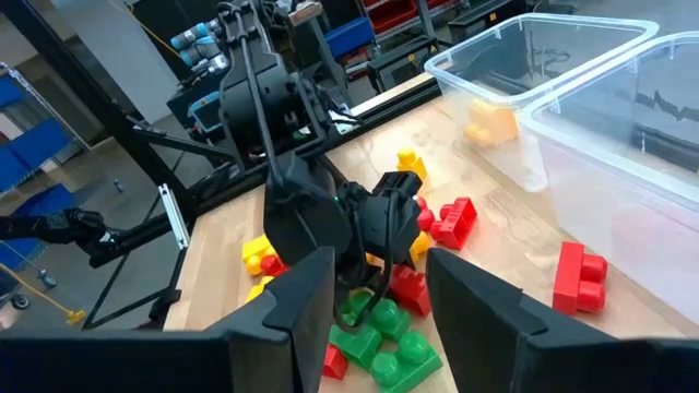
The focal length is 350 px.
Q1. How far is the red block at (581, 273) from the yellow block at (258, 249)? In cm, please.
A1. Best guess: 43.5 cm.

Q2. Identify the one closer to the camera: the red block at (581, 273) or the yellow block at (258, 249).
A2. Should be the red block.

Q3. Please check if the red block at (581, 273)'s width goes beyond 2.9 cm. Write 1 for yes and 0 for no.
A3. 1

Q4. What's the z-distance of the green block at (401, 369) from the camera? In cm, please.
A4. About 33.3 cm from the camera.

